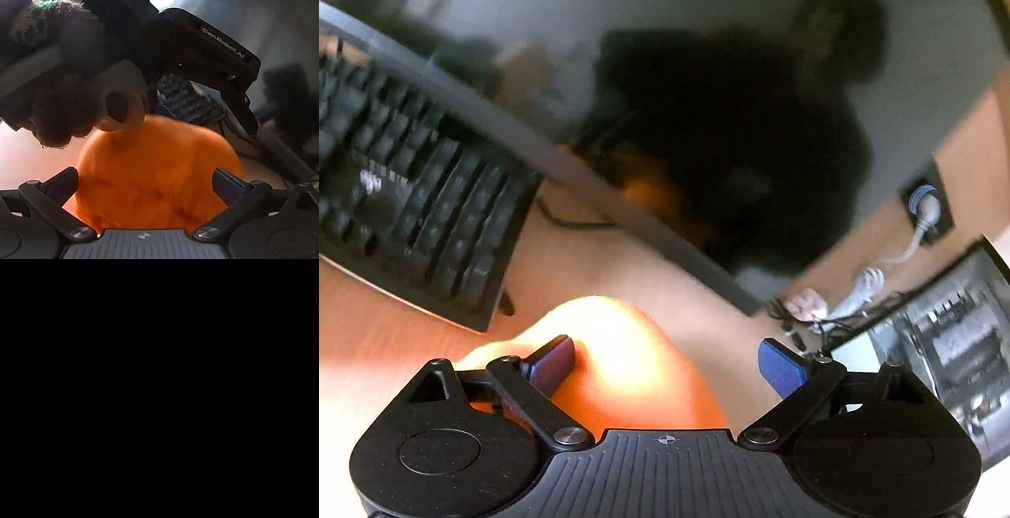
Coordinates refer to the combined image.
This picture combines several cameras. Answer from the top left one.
- point (7, 148) z-depth: 22.6 cm
- distance camera to point (224, 30): 31.6 cm
- point (238, 184) distance from viewpoint: 10.3 cm
- point (220, 45) z distance from camera: 13.1 cm
- measured depth of point (84, 232): 5.9 cm
